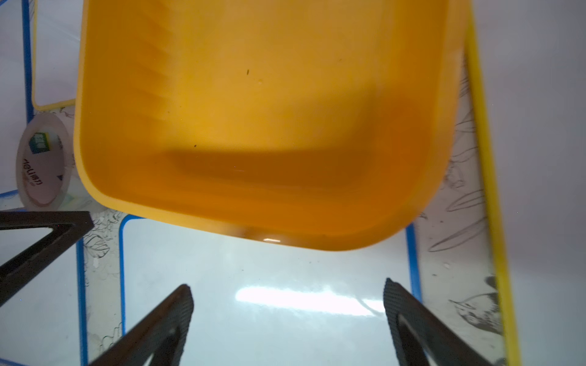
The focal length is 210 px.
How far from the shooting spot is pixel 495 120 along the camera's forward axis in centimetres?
13.6

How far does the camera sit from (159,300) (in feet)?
0.732

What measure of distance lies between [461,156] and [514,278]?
78 millimetres

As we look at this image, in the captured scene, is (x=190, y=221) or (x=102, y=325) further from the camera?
(x=102, y=325)

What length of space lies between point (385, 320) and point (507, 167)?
129 mm

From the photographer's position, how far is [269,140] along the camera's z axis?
0.182 meters

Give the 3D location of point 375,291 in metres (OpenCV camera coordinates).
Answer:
(0.067, 0.080, 0.157)

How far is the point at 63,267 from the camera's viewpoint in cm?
27.6

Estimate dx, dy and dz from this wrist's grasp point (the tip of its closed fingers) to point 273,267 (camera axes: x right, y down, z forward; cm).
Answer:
(-1.4, 2.3, 8.8)

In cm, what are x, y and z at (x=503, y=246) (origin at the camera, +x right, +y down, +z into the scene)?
(14.0, 4.1, 13.3)

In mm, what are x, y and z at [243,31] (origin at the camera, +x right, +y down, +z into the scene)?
(-41, -129, 192)

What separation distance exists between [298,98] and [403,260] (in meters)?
0.144

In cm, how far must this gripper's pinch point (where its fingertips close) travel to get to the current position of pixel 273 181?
9.9

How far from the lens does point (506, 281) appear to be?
0.132m

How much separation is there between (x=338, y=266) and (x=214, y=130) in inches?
6.34

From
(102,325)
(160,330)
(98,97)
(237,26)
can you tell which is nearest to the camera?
(160,330)

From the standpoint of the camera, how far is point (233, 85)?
0.640 feet

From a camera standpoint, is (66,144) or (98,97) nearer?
(98,97)

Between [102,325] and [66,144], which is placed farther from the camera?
[102,325]

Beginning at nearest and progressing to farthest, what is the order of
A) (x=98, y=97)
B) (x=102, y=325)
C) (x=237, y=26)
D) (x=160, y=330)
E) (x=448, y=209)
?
(x=160, y=330), (x=448, y=209), (x=98, y=97), (x=237, y=26), (x=102, y=325)

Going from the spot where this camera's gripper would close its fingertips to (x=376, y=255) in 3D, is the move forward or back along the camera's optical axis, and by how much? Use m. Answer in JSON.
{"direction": "forward", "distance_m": 0.062}

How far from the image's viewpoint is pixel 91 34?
0.161 meters

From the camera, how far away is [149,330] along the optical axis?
68mm

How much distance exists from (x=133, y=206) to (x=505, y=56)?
0.266 metres

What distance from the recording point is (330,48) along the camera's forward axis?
6.60 inches

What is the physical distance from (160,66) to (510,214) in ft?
1.016

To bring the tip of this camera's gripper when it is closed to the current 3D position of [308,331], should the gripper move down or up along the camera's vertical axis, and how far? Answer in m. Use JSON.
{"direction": "down", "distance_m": 0.068}
